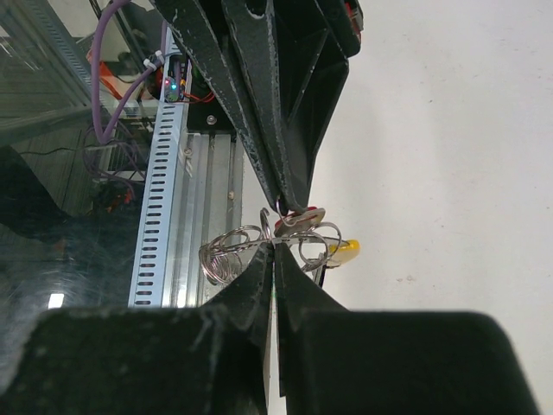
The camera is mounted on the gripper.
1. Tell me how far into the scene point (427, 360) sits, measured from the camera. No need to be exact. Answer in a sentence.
Point (427, 360) lies at roughly 31 millimetres from the camera.
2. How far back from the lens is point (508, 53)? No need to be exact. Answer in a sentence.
The range from the camera to point (508, 53) is 527 millimetres.
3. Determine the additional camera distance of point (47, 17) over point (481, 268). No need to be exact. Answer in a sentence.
The depth gap between point (481, 268) and the farther point (47, 17) is 330 millimetres.
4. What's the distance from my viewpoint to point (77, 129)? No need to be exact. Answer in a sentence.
Relative to the camera, point (77, 129) sits at a depth of 474 millimetres.
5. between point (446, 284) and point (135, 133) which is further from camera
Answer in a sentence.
Measured from the camera, the farther of point (446, 284) and point (135, 133) is point (135, 133).
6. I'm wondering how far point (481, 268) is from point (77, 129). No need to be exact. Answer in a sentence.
Going straight from point (77, 129) to point (481, 268) covers 566 millimetres.
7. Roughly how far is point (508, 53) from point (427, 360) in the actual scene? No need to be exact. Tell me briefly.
Straight-line distance, point (508, 53) to point (427, 360): 662 millimetres.
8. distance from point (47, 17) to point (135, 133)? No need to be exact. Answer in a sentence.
The distance of point (47, 17) from point (135, 133) is about 510 millimetres.
